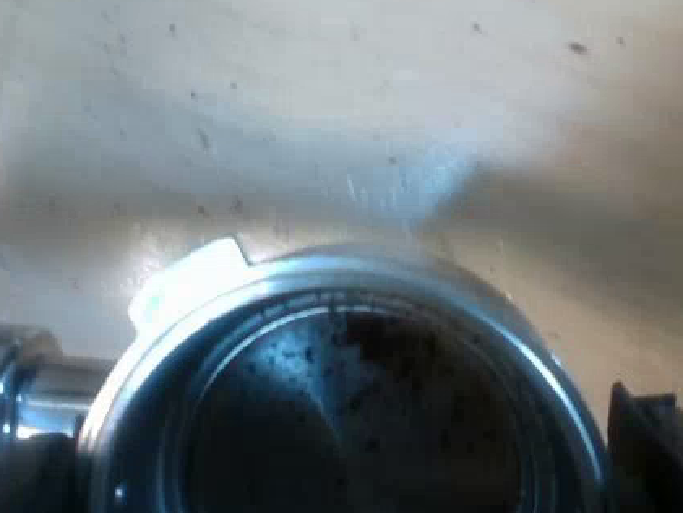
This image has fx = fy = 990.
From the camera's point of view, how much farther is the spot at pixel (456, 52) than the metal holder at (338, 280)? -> about 5.6 inches
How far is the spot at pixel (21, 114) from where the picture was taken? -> about 10.8 inches
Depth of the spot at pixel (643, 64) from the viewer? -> about 9.3 inches
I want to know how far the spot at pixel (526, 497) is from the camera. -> about 4.8 inches
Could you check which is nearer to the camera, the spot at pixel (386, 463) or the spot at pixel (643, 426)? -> the spot at pixel (643, 426)
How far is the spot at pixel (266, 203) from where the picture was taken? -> about 10.3 inches
